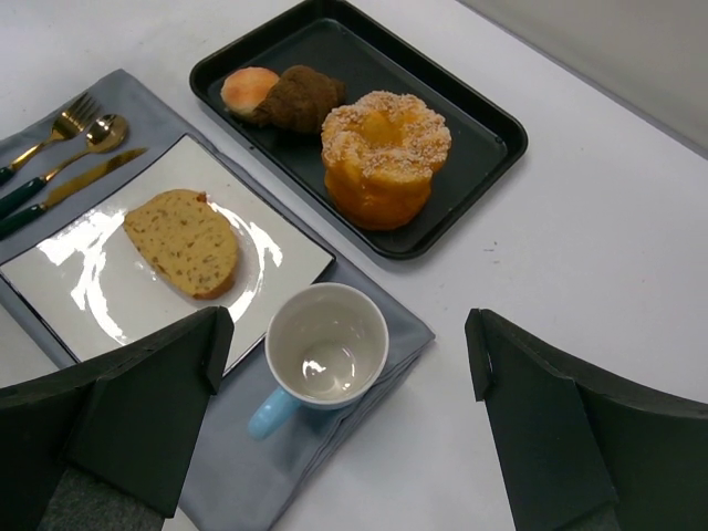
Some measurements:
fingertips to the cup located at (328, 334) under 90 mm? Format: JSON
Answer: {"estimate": false}
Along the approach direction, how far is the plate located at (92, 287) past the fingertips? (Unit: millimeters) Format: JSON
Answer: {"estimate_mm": 148}
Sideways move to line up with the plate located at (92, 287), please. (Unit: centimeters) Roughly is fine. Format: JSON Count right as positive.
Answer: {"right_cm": -24}
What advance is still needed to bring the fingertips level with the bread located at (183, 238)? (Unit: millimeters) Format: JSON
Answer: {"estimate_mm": 186}
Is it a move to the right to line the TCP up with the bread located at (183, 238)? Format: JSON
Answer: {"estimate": false}
